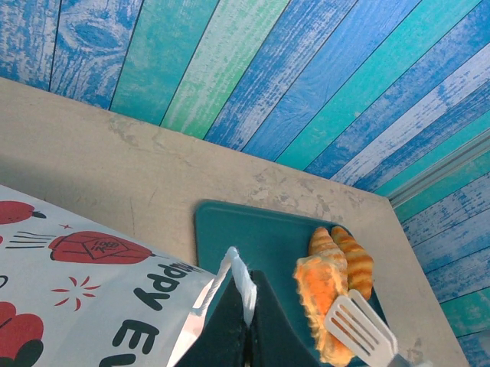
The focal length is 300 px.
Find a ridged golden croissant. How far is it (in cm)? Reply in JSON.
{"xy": [354, 260], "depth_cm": 56.9}
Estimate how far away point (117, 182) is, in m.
0.447
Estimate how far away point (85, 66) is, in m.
0.475
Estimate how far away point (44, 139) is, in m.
0.424
